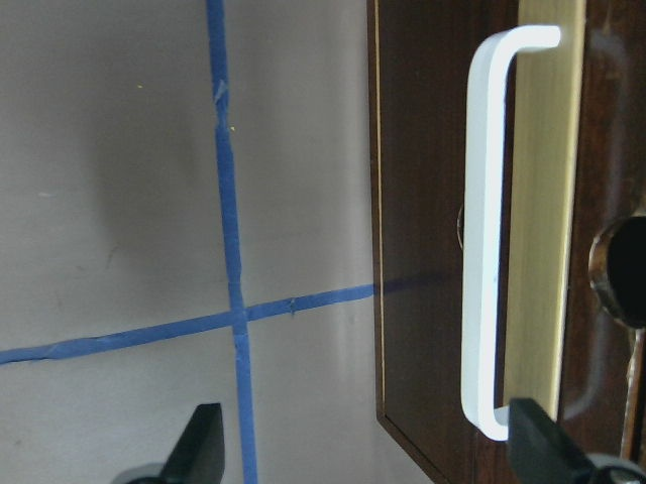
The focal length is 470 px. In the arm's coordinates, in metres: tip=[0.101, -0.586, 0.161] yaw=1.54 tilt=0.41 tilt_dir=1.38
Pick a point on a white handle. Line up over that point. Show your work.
White handle: pixel (495, 54)
Where the gripper would land: (246, 290)
Gap right in the image ≈ 0.055 m
Gap up in the image ≈ 0.121 m
Image right, in the arm's axes = (cos(yaw), sin(yaw)) = (cos(1.54), sin(1.54)) = (0.031, 1.000)
Image up, in the arm's axes = (-sin(yaw), cos(yaw)) = (-1.000, 0.031)
Move = gap right * image right + gap up * image up = 0.055 * (0.031, 1.000) + 0.121 * (-1.000, 0.031) = (-0.119, 0.059) m
New position = tip + move = (0.101, -0.586) + (-0.119, 0.059) = (-0.018, -0.527) m
Distance to move = sqrt((-0.119)^2 + 0.059^2) = 0.133 m
Lined up already (within 0.02 m)? 0.133 >= 0.02, so no
